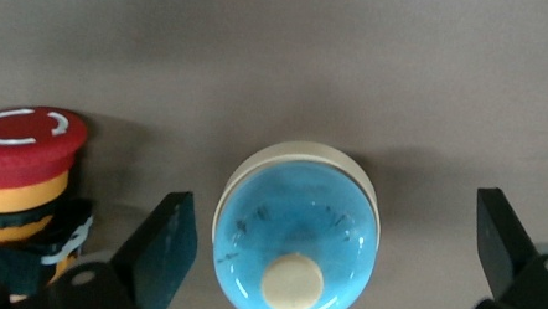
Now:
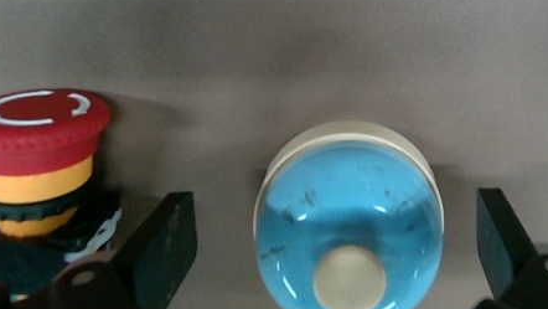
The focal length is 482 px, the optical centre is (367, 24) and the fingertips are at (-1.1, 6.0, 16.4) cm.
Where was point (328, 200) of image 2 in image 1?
[277, 214]
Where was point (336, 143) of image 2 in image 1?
[288, 163]
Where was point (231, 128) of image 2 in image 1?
[196, 145]
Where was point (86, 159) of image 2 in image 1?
[63, 173]
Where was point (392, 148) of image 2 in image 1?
[336, 168]
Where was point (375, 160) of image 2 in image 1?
[319, 179]
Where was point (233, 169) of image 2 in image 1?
[197, 181]
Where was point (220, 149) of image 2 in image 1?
[185, 164]
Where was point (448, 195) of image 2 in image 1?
[385, 192]
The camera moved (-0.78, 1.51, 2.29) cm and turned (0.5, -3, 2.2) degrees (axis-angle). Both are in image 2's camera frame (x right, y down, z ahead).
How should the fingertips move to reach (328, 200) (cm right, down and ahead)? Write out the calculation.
In image 1: (277, 214)
Lens distortion: small, but the parallax is too slight for a reliable depth
Depth by eye: about 13.5 cm
Right of the camera = (x - centre x) * depth / focal length = (328 - 367) * 13.5 / 482 = -1.1 cm
Down from the camera = (y - centre y) * depth / focal length = (200 - 24) * 13.5 / 482 = 4.9 cm
Offset = (right, down, depth) - fingertips = (-1.1, 4.9, 13.5) - (-1.1, 6.0, 16.4) = (0.0, -1.1, -2.9) cm
Between the fingers? maybe
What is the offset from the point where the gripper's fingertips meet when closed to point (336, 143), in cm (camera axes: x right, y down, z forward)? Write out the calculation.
In image 1: (288, 163)
Lens distortion: small
Without the rotation = (288, 163) rotated by (-0.5, 3, -2.2) degrees = (319, 169)
Disparity in y = 169 - 143 = 26 px
Pixels from centre = 169 - 24 = 145 px
Depth = (focal length * move down - pixels from centre * move ahead) / disparity = (482 * 1.51 - 145 * 2.29) / 26 = (727.82 - 332.05) / 26 = 395.77 / 26 = 15.2 cm
Right of the camera = (x - centre x) * depth / focal length = (336 - 367) * 15.2 / 482 = -1.0 cm
Down from the camera = (y - centre y) * depth / focal length = (143 - 24) * 15.2 / 482 = 3.8 cm
Offset = (right, down, depth) - fingertips = (-1.0, 3.8, 15.2) - (-1.1, 6.0, 16.4) = (0.1, -2.2, -1.2) cm
Between the fingers? no
